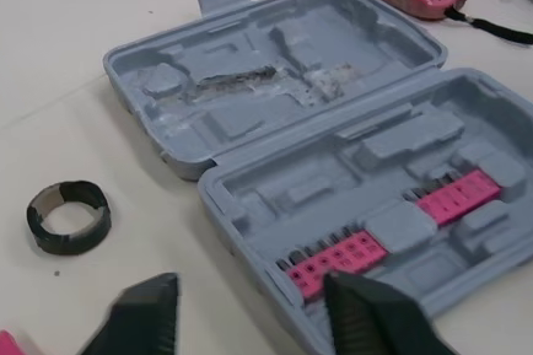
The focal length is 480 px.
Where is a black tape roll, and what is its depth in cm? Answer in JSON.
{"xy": [84, 192], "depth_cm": 27.2}
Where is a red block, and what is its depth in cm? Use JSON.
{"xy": [356, 253], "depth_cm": 22.9}
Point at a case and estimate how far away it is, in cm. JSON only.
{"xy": [310, 108], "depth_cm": 30.6}
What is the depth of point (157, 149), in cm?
28.8
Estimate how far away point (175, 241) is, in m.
0.264
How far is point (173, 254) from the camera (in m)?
0.258
